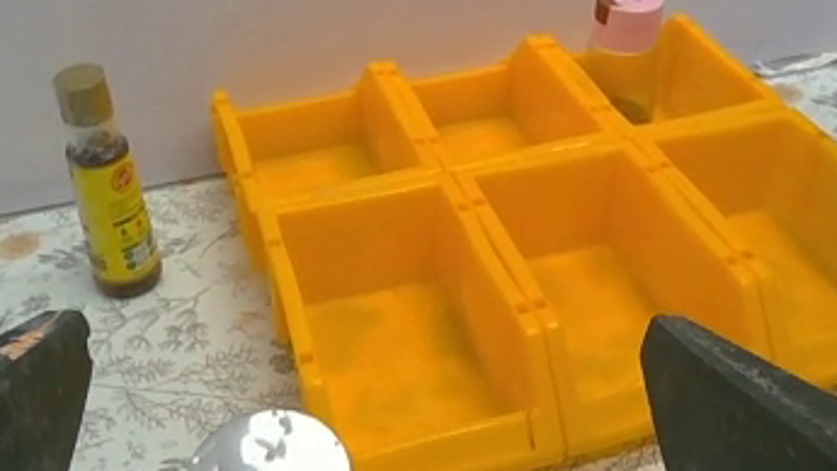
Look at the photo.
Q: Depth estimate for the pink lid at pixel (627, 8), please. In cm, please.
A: 66.9 cm
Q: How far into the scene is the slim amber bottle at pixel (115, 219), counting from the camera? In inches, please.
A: 22.6 in
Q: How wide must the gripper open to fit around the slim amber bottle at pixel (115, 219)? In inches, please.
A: 1.4 in
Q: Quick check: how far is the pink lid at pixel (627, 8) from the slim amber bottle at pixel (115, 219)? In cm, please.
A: 37.8 cm
